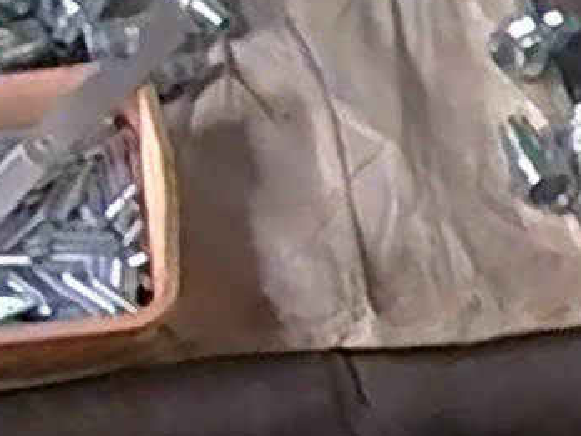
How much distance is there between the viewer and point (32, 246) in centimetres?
55.5

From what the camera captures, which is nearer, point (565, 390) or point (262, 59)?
point (565, 390)

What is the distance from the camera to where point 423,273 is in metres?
0.554

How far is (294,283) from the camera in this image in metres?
0.543

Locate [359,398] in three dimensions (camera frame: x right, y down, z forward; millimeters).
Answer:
(29, 74, 541)

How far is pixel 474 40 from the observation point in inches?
25.39

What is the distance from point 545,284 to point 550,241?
0.030 m

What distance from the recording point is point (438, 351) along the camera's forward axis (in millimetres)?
538

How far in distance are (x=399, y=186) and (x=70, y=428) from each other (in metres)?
0.176

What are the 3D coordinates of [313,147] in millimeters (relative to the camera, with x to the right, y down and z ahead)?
(10, -31, 593)

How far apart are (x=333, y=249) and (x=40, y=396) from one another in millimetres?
135

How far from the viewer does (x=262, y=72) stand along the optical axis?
0.624 meters

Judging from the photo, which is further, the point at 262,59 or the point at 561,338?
the point at 262,59

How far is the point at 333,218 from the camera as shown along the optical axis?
56.4 cm

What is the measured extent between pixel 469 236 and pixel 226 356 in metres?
0.117

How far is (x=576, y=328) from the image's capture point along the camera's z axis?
543 mm

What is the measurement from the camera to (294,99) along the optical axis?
0.613 meters

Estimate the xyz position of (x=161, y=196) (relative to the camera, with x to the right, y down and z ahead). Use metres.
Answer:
(-0.053, -0.009, 0.542)

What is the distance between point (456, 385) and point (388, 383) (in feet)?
0.091

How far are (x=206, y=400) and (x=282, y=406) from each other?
3.2 centimetres
